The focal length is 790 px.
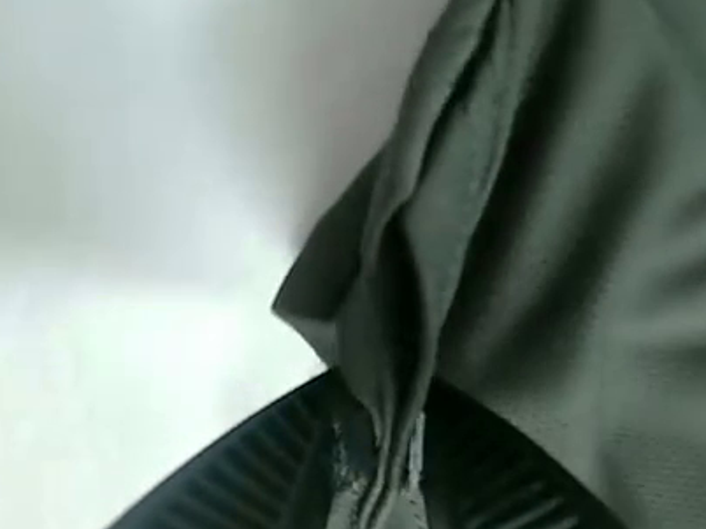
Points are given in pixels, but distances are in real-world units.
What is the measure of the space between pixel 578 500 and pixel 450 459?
0.018 meters

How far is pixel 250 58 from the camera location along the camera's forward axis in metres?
0.117

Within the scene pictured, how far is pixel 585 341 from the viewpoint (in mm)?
134

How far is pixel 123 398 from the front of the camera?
0.144 meters

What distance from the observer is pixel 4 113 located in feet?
0.408

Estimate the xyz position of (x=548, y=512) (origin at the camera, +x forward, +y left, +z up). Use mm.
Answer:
(95, -24, -30)

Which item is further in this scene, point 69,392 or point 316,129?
point 69,392

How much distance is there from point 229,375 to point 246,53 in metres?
0.055

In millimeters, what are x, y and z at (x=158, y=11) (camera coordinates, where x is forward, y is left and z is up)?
(115, 27, 36)

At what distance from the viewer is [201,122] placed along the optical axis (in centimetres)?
12.2

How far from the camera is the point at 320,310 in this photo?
13.2cm

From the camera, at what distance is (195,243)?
130 millimetres

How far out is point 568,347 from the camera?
0.134 meters

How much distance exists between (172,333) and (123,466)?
31mm

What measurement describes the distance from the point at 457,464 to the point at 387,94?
0.177 feet

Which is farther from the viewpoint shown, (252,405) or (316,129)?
(252,405)

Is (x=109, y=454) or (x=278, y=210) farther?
(x=109, y=454)

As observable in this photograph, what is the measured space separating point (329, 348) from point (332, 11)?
5.4cm

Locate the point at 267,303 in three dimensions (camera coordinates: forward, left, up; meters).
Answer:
(0.133, 0.014, -0.006)

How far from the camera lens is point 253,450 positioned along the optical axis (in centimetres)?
10.9
